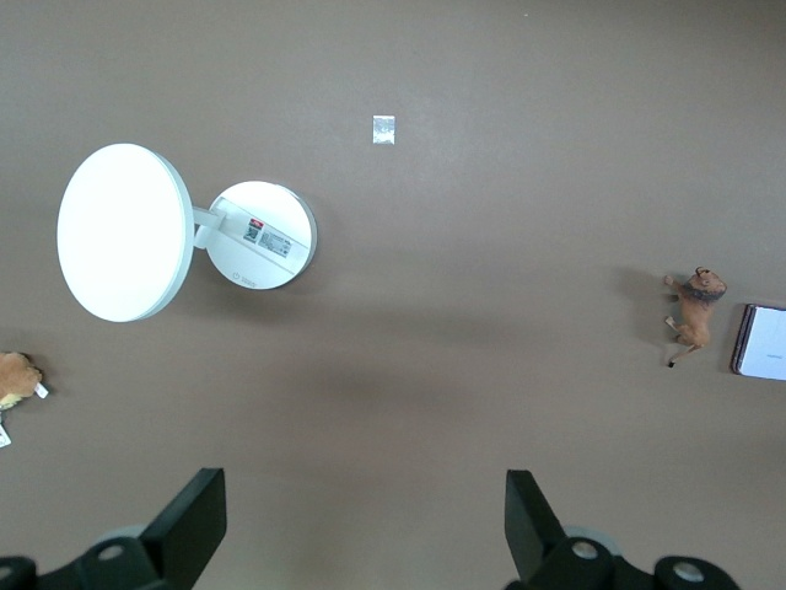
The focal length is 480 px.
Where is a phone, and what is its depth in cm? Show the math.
Pixel: (762, 341)
Edges: (757, 378), (765, 304)
Span in the image = √((765 - 757)² + (378 - 304)²) = 74 px
Actual span ≈ 9.0 cm
Depth = focal length · actual span / span in the image = 480 · 9.0 / 74 = 58.4 cm
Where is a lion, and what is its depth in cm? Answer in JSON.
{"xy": [696, 314], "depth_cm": 53.7}
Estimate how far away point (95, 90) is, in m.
0.520
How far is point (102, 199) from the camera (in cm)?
31.3
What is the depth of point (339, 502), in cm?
61.3
